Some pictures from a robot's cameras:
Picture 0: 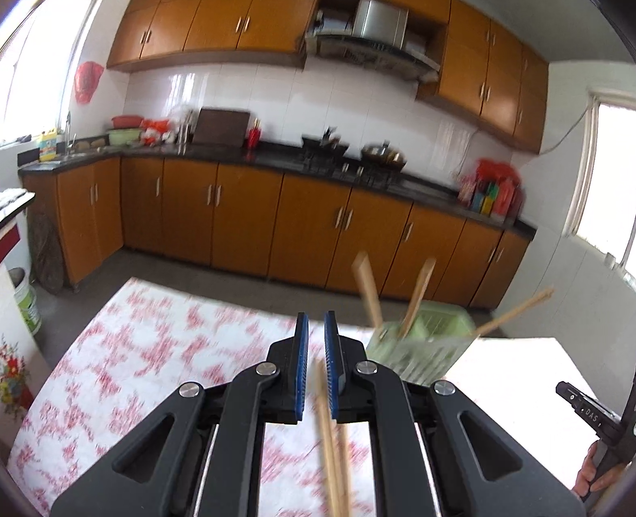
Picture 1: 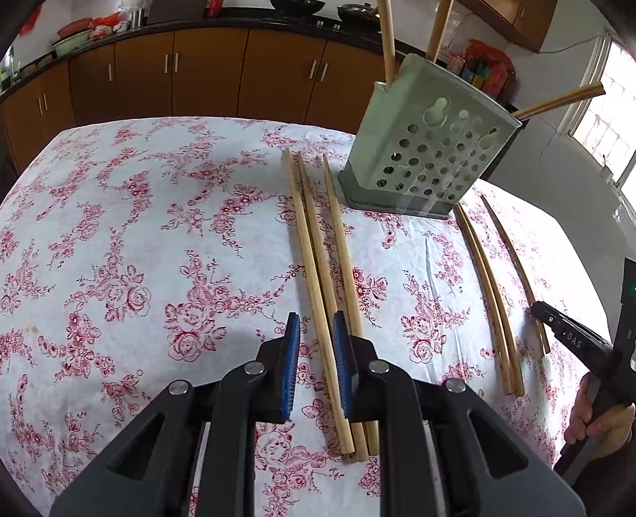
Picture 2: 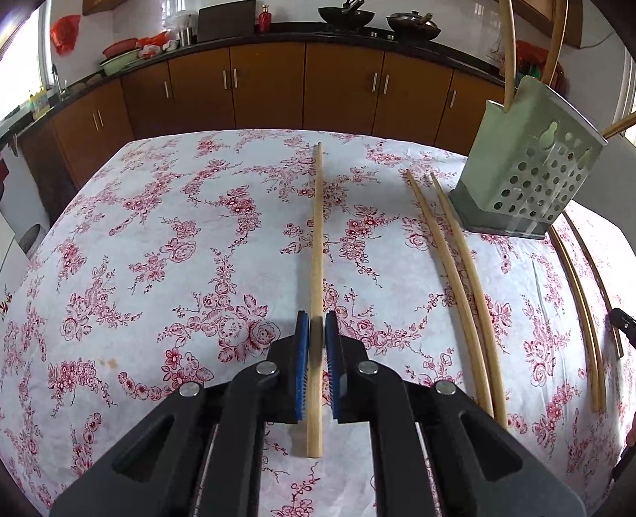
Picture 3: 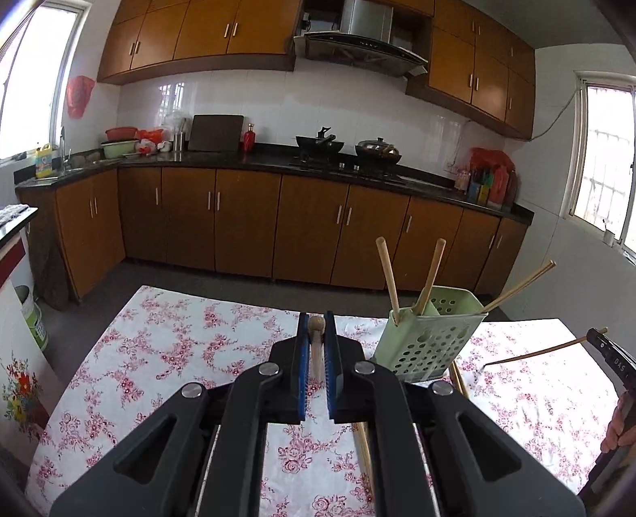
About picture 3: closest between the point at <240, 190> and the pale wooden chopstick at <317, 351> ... The pale wooden chopstick at <317, 351>.
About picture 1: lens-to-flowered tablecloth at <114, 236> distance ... 0.14 m.
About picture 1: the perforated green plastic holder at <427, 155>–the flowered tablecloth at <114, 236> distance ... 0.25 m.
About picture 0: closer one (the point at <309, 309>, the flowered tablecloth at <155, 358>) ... The flowered tablecloth at <155, 358>.
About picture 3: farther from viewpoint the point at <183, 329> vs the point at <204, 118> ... The point at <204, 118>.
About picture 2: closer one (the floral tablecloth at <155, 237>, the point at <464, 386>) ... The point at <464, 386>.
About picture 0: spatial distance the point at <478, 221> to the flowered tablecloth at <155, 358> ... 1.74 m.
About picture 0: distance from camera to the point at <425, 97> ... 1.40 m.
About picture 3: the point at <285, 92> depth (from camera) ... 1.54 m.
